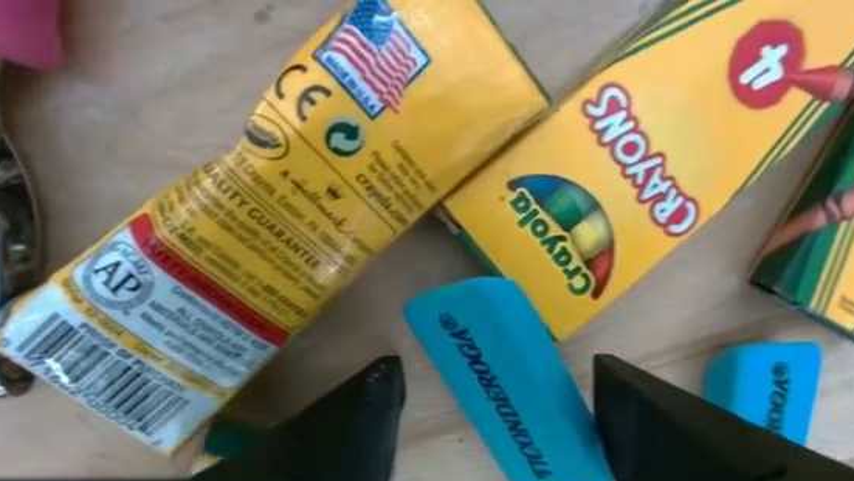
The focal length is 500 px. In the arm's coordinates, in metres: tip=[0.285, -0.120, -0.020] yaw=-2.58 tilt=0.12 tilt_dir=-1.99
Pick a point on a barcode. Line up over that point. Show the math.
Barcode: pixel (101, 374)
Where the gripper would land: (491, 371)
Error right in the image ≈ -0.071 m
Error up in the image ≈ 0.011 m
Image right, in the arm's axes = (cos(yaw), sin(yaw)) = (cos(-2.58), sin(-2.58)) = (-0.846, -0.533)
Image up, in the arm's axes = (-sin(yaw), cos(yaw)) = (0.533, -0.846)
Move = error right × image right + error up × image up = -0.071 × (-0.846, -0.533) + 0.011 × (0.533, -0.846) = (0.066, 0.029) m
Goal = tip + move = (0.285, -0.120) + (0.066, 0.029) = (0.351, -0.091) m
Length of the move = √(0.066² + 0.029²) = 0.072 m
Lined up before moving (within 0.02 m)? 0.072 ≥ 0.02, so no
